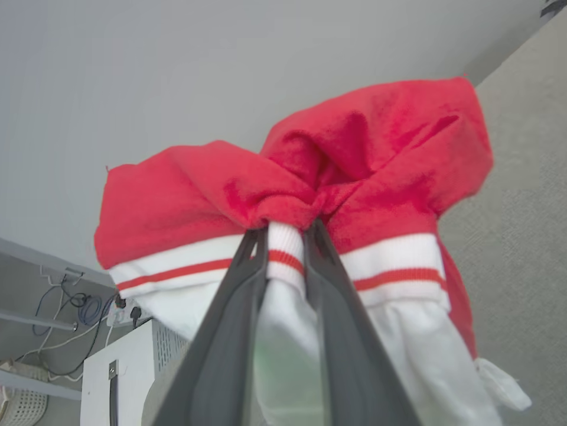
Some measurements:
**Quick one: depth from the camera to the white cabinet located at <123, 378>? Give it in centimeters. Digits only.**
69.8

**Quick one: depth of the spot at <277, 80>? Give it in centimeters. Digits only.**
45.5

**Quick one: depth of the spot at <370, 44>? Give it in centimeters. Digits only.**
49.3

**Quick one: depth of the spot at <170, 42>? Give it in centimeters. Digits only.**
35.2

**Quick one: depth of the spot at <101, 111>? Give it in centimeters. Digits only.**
36.5

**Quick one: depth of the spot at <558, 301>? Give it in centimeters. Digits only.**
26.0

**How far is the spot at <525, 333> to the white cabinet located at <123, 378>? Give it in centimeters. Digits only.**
81.1

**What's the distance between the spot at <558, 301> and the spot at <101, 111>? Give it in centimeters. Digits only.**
54.5

